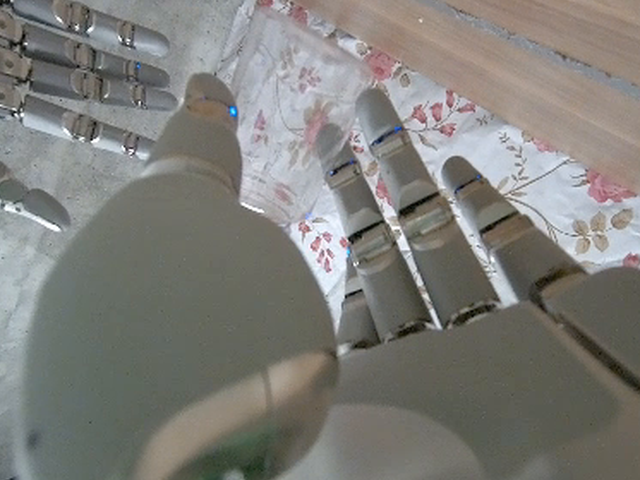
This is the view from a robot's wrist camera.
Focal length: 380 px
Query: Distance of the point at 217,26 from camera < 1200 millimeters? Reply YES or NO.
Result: YES
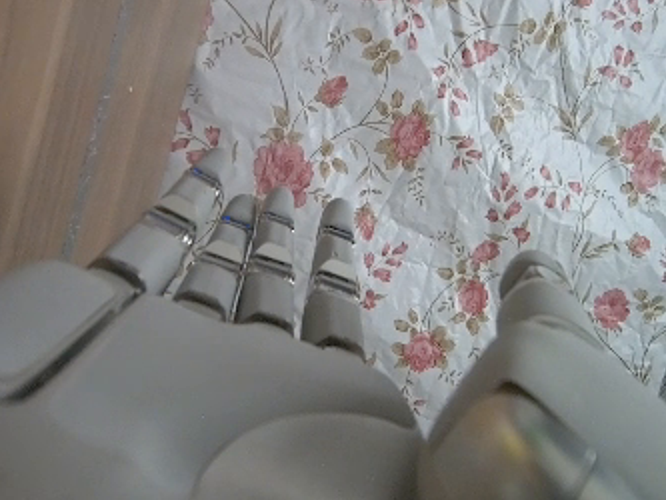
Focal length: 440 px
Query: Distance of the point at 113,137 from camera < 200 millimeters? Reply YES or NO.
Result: NO
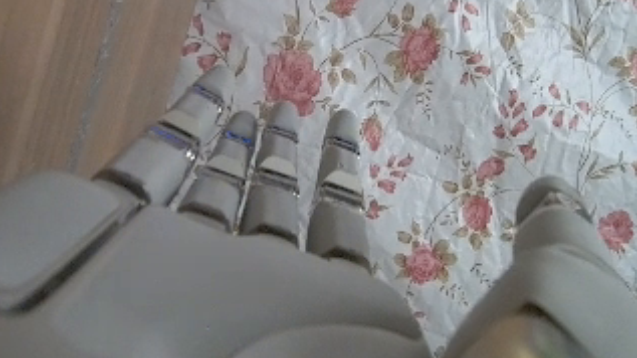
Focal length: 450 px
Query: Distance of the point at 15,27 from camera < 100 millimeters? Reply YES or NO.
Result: NO
